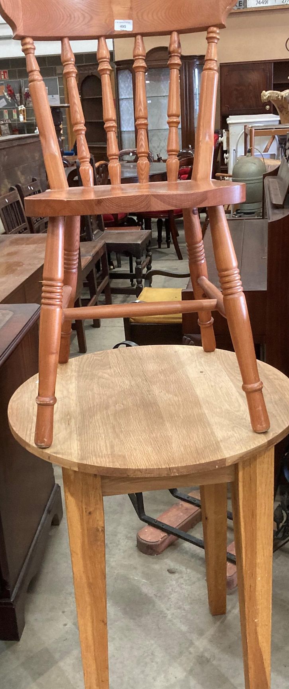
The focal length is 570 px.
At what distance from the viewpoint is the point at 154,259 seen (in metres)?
5.68

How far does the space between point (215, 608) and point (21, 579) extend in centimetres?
50

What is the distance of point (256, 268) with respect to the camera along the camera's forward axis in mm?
1980

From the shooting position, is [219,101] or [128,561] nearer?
[128,561]

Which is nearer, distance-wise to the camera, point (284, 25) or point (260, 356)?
point (260, 356)

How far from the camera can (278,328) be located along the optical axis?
5.79ft

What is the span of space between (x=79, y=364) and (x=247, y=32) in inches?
329

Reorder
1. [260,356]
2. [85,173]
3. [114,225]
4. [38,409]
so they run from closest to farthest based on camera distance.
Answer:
1. [38,409]
2. [85,173]
3. [260,356]
4. [114,225]

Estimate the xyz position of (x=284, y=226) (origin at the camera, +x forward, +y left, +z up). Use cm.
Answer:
(165, -41, 34)

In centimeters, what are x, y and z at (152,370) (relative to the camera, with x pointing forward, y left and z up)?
(118, -2, -5)

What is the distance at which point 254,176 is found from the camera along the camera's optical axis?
3.24 metres

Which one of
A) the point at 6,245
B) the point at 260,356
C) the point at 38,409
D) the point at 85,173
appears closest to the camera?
the point at 38,409

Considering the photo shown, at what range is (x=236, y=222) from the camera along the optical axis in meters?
2.77

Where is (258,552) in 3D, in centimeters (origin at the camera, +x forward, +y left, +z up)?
(99, -20, -37)

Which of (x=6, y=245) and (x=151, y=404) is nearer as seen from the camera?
(x=151, y=404)

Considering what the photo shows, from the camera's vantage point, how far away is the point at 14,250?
9.23 ft

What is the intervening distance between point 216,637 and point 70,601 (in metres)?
0.41

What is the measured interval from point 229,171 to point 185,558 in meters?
4.57

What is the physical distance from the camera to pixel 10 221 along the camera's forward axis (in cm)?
342

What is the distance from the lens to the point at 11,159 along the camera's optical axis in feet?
13.2

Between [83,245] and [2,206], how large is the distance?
2.09ft

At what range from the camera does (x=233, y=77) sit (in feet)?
25.7

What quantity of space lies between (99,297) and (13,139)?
1295mm
